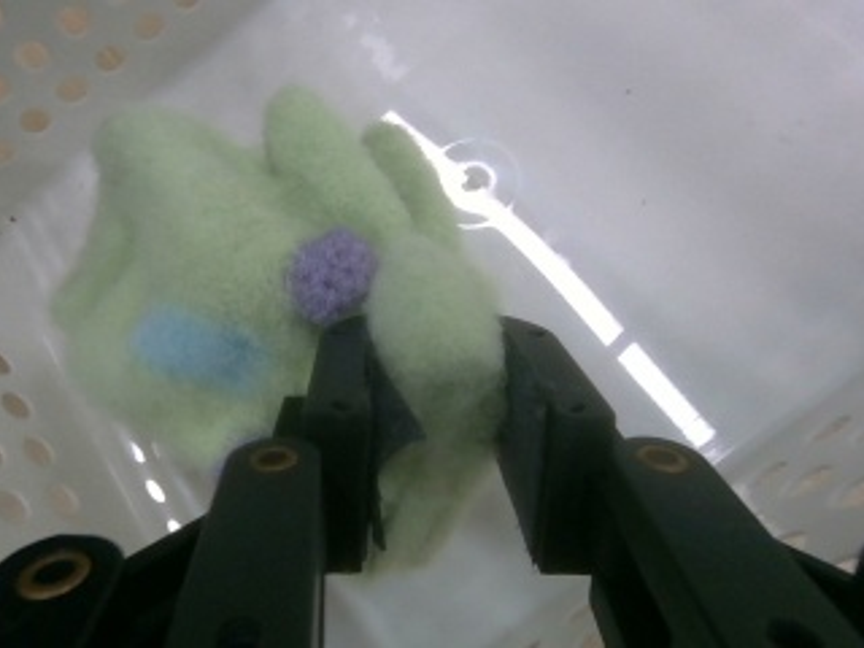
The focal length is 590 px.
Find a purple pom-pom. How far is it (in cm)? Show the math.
Position in the image: (336, 260)
Edges: (293, 295), (372, 255)
Size in pixels = sqrt((372 - 293)**2 + (295 - 255)**2) = 89 px
Real size ~ 1.4 cm
Distance = focal length * real size / size in pixels = 590 * 1.4 / 89 = 9.3 cm
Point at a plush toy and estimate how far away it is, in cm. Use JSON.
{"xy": [252, 244], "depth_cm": 8.9}
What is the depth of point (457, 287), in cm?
9.0
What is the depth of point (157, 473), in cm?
16.9
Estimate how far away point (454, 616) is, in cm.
14.4
